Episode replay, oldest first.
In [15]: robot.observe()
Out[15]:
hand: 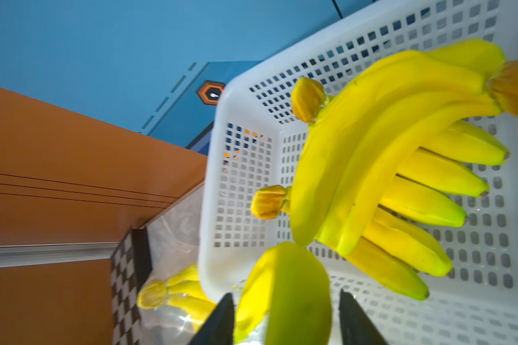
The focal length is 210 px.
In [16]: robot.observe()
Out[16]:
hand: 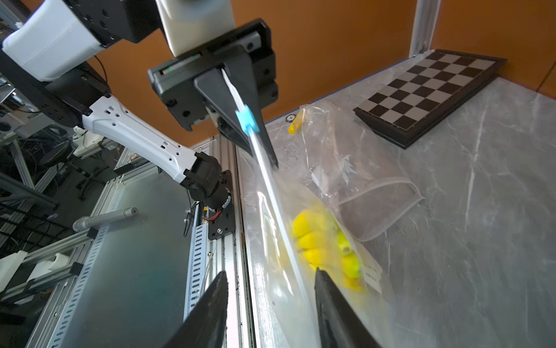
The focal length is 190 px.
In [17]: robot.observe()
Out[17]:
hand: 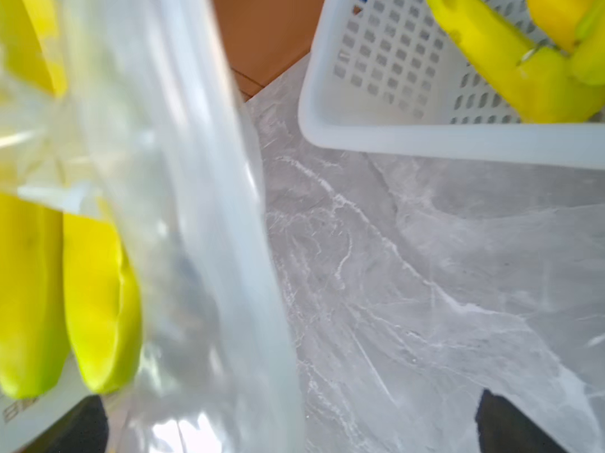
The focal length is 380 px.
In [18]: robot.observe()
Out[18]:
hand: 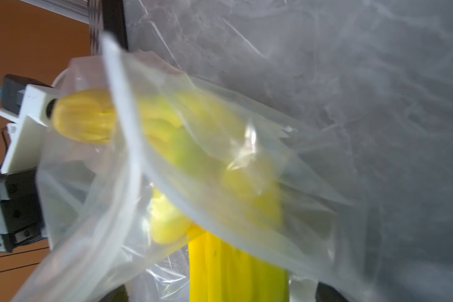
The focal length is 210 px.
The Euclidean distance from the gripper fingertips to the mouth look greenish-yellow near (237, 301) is 0.8 cm.
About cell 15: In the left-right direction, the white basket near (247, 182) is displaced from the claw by 6.3 cm left.
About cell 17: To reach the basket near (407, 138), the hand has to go right.
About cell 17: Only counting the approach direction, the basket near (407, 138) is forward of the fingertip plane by 10.8 cm.
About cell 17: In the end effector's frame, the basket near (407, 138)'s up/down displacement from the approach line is 3.4 cm up.
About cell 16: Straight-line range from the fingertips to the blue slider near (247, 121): 9.3 cm.
